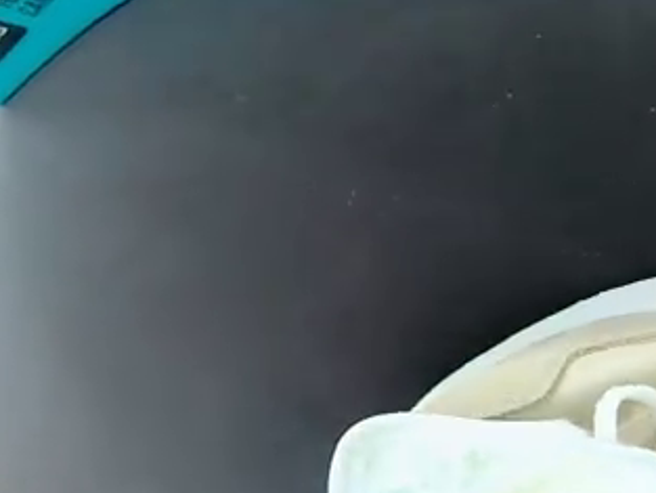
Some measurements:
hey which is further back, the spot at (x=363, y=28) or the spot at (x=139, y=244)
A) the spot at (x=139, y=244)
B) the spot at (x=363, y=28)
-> A
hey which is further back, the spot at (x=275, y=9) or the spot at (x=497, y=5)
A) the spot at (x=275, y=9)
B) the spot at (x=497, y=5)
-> A
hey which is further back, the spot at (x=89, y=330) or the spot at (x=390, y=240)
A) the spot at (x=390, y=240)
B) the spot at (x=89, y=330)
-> B
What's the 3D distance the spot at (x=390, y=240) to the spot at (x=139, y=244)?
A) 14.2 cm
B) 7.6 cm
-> A
